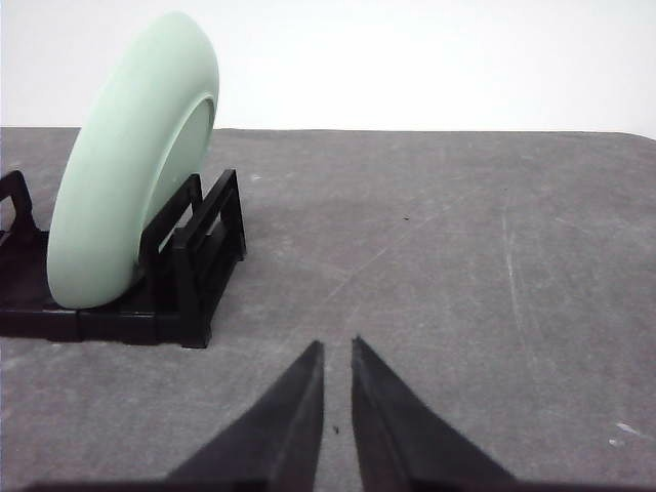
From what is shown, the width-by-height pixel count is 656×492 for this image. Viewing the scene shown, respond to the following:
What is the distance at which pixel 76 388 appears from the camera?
0.895 feet

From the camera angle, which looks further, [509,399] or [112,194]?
[509,399]

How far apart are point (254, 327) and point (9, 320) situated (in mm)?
158

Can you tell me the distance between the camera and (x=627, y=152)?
616 millimetres

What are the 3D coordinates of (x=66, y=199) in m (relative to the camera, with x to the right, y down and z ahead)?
(-0.124, -0.021, 0.214)

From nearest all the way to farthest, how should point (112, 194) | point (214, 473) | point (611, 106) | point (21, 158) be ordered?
1. point (214, 473)
2. point (112, 194)
3. point (21, 158)
4. point (611, 106)

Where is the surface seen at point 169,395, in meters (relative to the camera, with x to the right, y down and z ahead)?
(-0.096, 0.087, 0.269)

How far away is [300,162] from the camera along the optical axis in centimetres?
58.3

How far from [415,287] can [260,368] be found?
0.14m

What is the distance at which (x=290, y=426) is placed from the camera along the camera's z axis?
8.1cm

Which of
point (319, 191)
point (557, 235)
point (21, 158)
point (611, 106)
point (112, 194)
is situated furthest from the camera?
point (611, 106)

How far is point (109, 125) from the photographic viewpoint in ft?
0.70

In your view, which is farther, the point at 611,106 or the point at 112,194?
the point at 611,106

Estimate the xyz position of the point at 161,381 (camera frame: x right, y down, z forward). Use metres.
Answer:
(-0.105, 0.082, 0.278)

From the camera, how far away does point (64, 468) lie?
0.750 feet

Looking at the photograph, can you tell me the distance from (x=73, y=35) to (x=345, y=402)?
0.66 metres

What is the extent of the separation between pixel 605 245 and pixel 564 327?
137mm

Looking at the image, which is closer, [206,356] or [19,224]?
[206,356]

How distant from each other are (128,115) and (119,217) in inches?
1.99

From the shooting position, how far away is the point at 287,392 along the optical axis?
3.72 inches

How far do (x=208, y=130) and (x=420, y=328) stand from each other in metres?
0.21

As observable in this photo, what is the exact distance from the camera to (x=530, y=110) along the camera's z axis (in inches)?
26.98

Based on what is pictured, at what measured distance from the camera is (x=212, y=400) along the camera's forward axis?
0.27 metres
